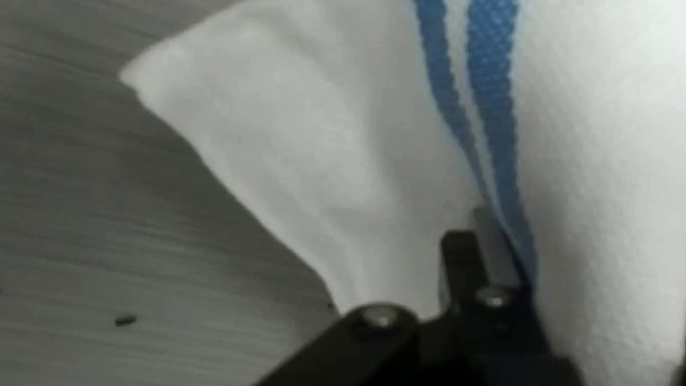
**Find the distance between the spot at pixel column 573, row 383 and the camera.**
98 mm

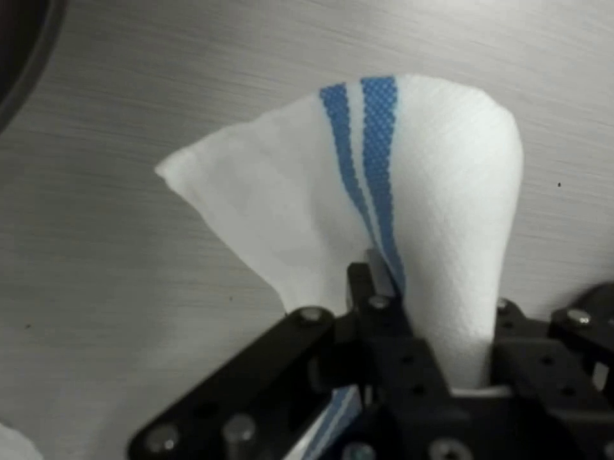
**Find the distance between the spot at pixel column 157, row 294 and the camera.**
320 mm

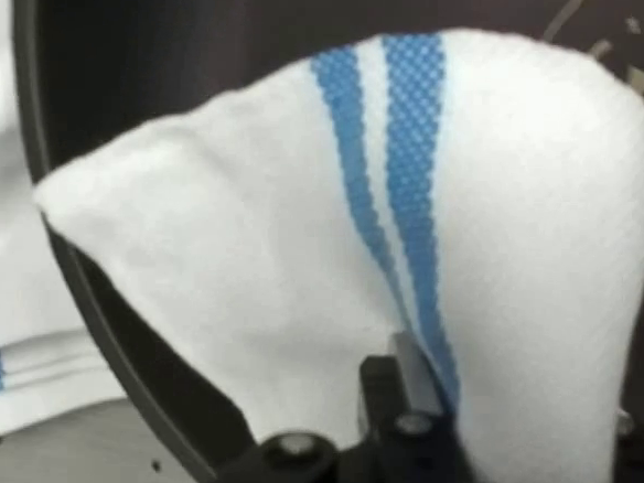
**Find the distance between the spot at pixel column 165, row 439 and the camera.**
217 mm

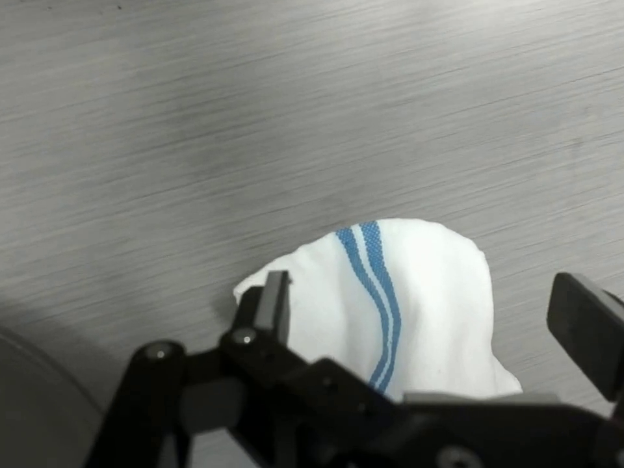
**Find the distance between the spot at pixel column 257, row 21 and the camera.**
275 mm

